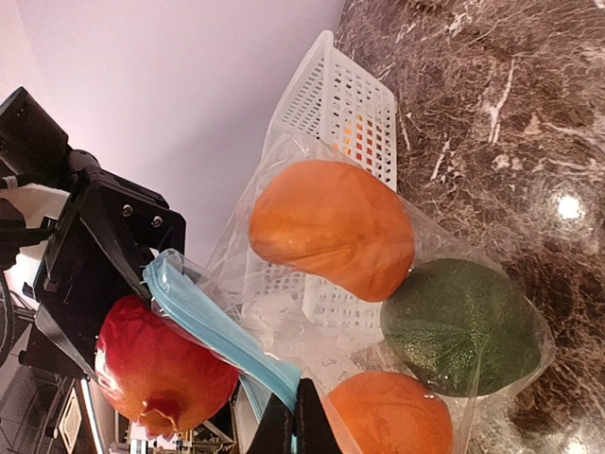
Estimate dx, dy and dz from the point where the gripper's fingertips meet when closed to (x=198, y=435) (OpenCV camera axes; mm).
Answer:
(-1099, 2352, 3017)

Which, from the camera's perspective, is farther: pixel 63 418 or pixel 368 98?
pixel 63 418

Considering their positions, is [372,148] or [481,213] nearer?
[481,213]

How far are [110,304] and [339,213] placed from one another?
0.169 m

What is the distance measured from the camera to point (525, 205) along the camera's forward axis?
17.3cm

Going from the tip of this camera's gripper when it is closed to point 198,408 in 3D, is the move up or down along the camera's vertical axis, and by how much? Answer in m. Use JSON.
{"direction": "down", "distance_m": 0.025}

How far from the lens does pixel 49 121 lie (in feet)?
0.598

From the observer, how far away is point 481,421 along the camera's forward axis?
0.166 metres

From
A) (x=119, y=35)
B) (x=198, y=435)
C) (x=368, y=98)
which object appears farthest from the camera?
(x=198, y=435)

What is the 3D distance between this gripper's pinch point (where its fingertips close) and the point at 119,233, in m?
0.108

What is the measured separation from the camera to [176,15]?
1.816 feet

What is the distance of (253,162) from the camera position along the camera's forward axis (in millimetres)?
701

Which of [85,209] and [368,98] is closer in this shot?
[85,209]

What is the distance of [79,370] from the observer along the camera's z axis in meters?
0.807

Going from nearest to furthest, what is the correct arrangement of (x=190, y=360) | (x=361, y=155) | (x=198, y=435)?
(x=190, y=360) < (x=361, y=155) < (x=198, y=435)

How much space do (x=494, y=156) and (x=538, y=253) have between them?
0.080 m

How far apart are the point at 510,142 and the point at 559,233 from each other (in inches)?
3.00

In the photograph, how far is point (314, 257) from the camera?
124 mm

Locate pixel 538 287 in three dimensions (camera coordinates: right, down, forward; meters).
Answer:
(0.147, 0.036, 0.154)

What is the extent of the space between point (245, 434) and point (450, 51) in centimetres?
91.4

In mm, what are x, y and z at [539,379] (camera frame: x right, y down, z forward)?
(143, 89, 137)

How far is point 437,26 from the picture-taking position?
27.7 centimetres

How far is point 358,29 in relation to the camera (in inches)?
18.95

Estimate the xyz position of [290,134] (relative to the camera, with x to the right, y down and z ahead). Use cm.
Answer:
(-0.5, -14.9, 50.6)

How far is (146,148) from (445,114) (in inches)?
23.30

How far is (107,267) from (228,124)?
53.8 centimetres

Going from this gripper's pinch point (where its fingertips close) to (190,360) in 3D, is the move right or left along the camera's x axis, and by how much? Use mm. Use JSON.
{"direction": "left", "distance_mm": 43}
